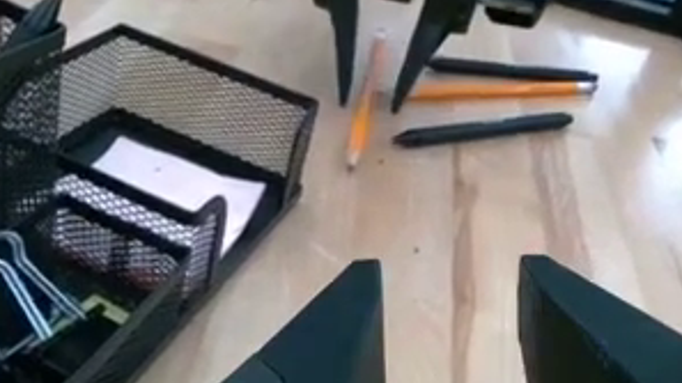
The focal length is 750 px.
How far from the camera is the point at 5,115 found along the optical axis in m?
0.206

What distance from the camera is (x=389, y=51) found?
50.7 cm

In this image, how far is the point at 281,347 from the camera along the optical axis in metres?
0.078

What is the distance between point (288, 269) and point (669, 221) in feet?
0.745

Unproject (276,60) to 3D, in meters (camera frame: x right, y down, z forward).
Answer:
(-0.039, -0.081, 0.459)

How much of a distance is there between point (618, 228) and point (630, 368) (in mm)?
338

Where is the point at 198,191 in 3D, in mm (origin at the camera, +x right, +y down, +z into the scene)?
(-60, 0, 321)

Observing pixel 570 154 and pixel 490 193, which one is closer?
pixel 490 193

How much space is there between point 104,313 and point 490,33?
0.423 meters

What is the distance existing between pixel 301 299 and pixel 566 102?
0.952 ft

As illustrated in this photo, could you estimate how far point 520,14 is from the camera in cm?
44.9

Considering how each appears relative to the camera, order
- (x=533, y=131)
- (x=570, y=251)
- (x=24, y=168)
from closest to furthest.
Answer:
(x=24, y=168)
(x=570, y=251)
(x=533, y=131)

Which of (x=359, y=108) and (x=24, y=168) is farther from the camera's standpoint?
(x=359, y=108)

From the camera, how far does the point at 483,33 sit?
577mm

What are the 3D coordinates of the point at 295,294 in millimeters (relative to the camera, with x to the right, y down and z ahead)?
(-17, 40, 291)

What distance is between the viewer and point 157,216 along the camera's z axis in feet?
0.815

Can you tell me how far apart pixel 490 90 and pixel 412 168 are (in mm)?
123

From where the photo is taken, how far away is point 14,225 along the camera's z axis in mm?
235

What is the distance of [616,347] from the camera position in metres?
0.074

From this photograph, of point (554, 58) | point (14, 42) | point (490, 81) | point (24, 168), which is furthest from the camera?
point (554, 58)

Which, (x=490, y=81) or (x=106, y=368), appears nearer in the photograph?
(x=106, y=368)

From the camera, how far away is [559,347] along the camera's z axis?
0.283 feet

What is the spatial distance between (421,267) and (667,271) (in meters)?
0.132
